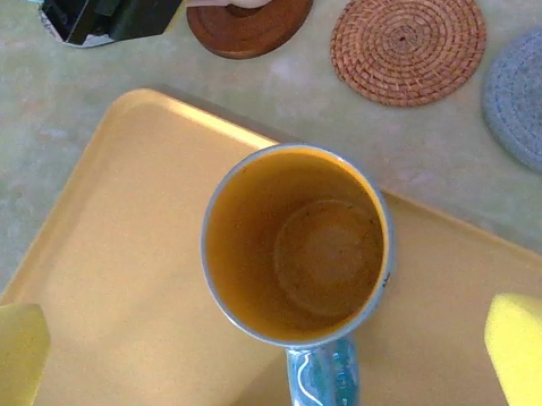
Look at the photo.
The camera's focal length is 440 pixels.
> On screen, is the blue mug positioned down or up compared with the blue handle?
Up
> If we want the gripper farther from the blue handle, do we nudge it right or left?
Left
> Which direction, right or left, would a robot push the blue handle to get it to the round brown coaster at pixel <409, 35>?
Right
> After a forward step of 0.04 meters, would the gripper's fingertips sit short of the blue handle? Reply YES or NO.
YES
